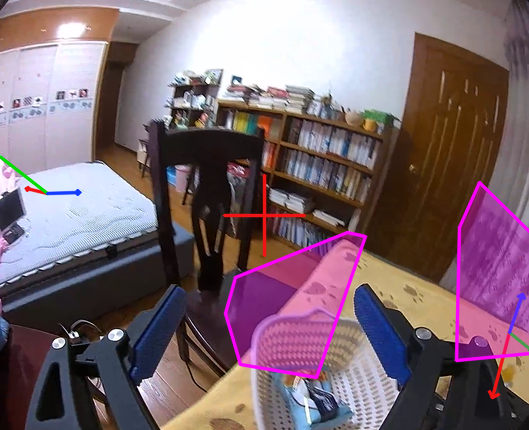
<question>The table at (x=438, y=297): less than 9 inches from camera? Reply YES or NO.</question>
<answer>NO</answer>
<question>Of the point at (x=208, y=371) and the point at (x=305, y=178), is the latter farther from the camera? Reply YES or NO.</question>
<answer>YES</answer>
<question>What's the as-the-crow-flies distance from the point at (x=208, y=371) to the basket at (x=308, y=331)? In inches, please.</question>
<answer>34 inches</answer>
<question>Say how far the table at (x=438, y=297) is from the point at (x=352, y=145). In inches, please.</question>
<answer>53 inches</answer>
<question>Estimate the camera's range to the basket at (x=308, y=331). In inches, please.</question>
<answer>10 inches</answer>
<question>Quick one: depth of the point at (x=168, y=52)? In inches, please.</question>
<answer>115 inches</answer>
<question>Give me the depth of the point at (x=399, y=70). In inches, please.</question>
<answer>51 inches</answer>
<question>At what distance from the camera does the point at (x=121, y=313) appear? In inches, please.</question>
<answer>38 inches</answer>
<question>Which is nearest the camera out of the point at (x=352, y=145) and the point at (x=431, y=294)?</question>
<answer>the point at (x=431, y=294)</answer>
